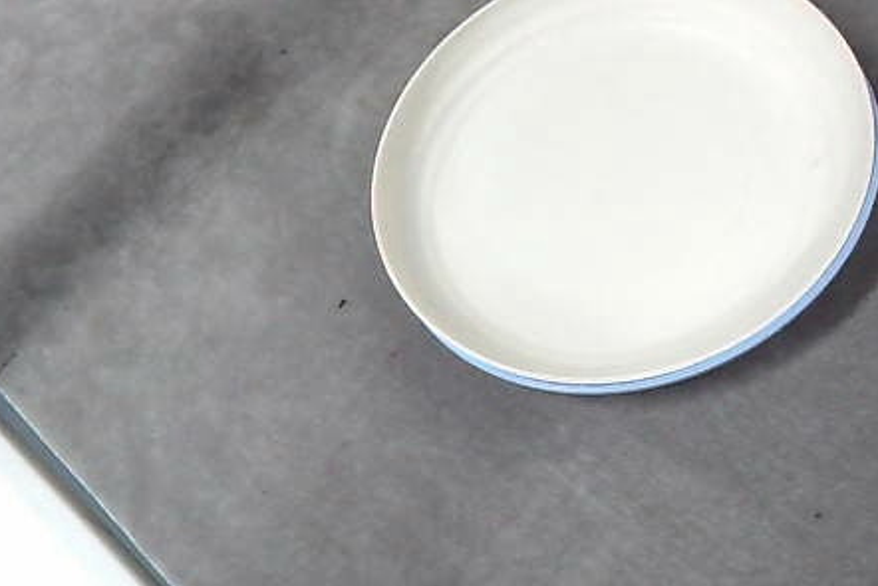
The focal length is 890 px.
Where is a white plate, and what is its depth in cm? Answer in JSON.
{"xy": [622, 157], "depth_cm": 39.4}
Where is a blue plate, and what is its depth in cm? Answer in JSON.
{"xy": [835, 265], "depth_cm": 32.0}
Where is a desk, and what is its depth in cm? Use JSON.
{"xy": [708, 571], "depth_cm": 32.2}
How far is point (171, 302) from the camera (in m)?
0.474
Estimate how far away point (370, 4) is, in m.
0.500
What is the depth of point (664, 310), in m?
0.358
